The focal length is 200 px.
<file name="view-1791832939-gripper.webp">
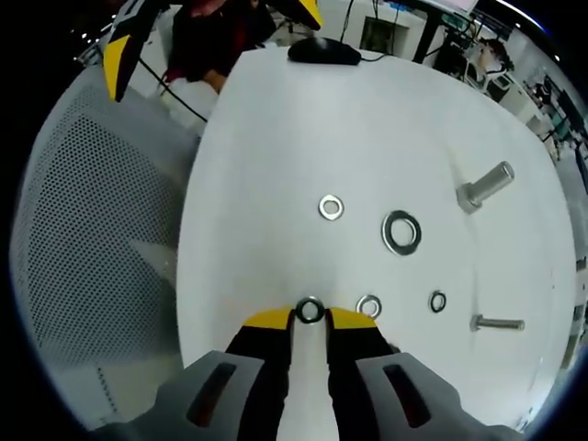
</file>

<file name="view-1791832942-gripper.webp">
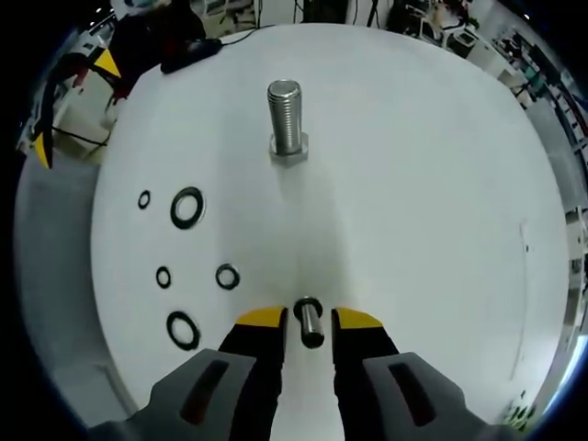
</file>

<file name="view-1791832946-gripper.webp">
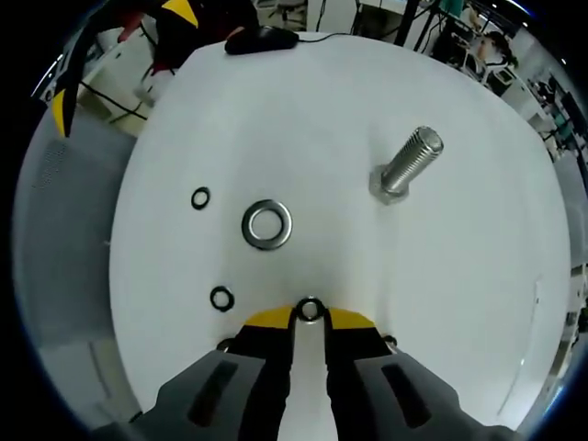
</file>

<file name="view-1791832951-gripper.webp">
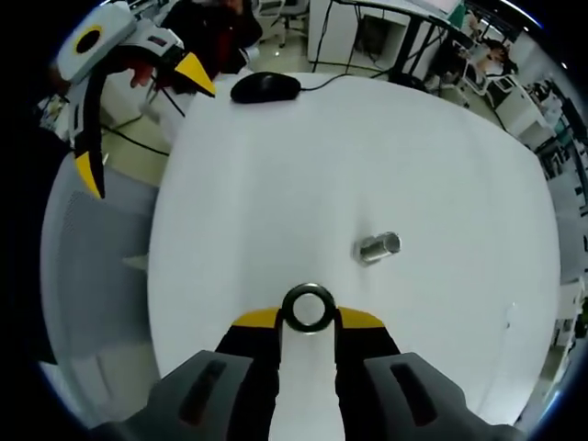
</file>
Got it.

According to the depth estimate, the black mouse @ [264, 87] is 233 millimetres from the camera.
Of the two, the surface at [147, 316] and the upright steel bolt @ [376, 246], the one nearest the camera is the upright steel bolt @ [376, 246].
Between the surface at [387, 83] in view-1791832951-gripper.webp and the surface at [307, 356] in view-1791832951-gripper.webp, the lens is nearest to the surface at [307, 356] in view-1791832951-gripper.webp.
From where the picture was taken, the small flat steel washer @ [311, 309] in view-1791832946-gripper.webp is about 121 millimetres away.
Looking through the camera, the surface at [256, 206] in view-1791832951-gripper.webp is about 211 millimetres away.
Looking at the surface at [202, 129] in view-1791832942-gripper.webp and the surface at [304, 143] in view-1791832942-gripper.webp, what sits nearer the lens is the surface at [304, 143] in view-1791832942-gripper.webp.
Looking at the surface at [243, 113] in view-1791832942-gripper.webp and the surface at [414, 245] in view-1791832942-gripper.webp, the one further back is the surface at [243, 113] in view-1791832942-gripper.webp.
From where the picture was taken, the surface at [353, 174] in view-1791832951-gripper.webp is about 221 millimetres away.
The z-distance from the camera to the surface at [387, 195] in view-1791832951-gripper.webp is 215 millimetres.
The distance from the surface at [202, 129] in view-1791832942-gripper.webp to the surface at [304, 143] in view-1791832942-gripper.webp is 107 millimetres.
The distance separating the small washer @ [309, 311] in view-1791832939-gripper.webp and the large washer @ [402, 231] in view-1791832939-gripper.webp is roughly 91 millimetres.
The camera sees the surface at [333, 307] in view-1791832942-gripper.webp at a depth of 126 millimetres.
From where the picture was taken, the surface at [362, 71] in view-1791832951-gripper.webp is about 1297 millimetres away.
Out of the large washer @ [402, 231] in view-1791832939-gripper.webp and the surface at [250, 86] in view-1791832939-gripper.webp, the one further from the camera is the surface at [250, 86] in view-1791832939-gripper.webp.
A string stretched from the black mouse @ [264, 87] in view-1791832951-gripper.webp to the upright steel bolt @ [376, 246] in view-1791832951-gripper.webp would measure 261 millimetres.
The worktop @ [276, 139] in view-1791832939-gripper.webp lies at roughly 164 millimetres from the camera.
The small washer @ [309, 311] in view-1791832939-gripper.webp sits 121 millimetres from the camera.
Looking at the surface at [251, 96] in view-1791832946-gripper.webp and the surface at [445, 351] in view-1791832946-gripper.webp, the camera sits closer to the surface at [445, 351] in view-1791832946-gripper.webp.
